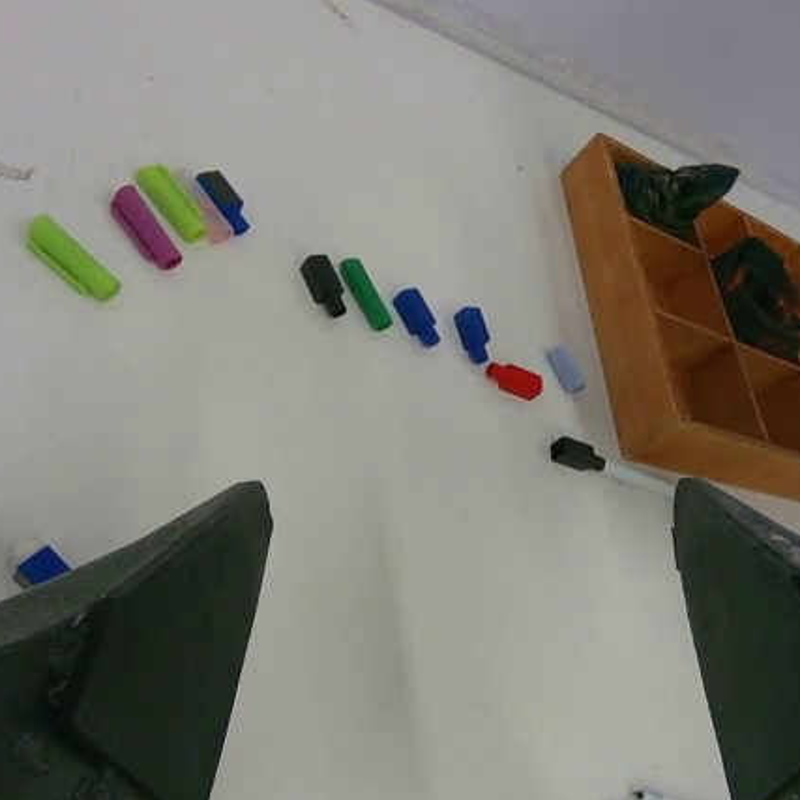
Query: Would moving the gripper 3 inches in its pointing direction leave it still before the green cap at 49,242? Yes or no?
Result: yes
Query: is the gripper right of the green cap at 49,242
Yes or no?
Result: yes
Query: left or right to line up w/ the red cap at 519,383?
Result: The answer is right.
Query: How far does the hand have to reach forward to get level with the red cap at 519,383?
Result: Looks like 0.198 metres.
